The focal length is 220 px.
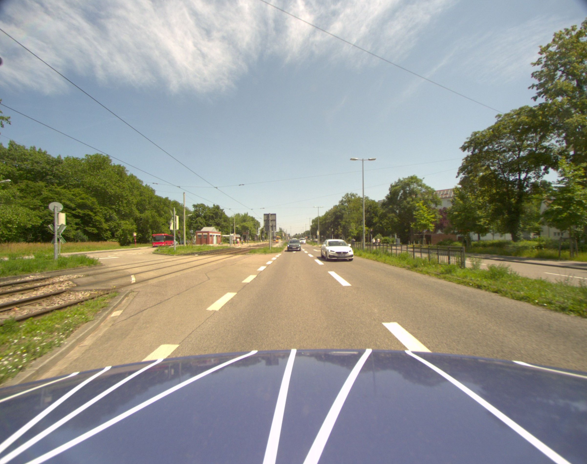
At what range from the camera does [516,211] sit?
69.3 feet

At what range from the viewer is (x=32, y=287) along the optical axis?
8061mm

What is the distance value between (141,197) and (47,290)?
246 feet

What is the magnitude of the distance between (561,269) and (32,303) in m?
21.2

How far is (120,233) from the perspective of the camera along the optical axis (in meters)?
53.5

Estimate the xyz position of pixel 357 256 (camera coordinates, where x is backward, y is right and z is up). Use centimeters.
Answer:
(-1817, 532, -204)

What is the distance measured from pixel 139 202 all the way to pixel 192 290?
262 ft

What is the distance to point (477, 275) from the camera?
26.1ft

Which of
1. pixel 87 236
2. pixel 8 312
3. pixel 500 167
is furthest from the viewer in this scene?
pixel 87 236

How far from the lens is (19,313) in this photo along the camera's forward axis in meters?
5.28

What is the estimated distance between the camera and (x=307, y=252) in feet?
86.5

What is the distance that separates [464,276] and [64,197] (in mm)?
58598

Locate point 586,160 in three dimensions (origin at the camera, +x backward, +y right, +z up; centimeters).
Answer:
(-1537, 2025, 490)

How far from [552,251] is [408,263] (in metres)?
12.4

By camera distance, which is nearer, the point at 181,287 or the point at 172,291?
the point at 172,291

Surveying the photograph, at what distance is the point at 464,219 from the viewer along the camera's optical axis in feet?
71.3

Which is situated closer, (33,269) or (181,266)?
(33,269)

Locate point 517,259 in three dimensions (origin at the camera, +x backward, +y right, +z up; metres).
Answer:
(-14.79, 15.04, -1.85)

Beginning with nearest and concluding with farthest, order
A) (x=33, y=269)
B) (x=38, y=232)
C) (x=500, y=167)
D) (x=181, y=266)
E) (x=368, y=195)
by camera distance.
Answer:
(x=33, y=269), (x=181, y=266), (x=500, y=167), (x=38, y=232), (x=368, y=195)

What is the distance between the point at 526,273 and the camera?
9.58m

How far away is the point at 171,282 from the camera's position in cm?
794

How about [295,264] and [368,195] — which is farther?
[368,195]

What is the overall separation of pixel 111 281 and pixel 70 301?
7.99ft
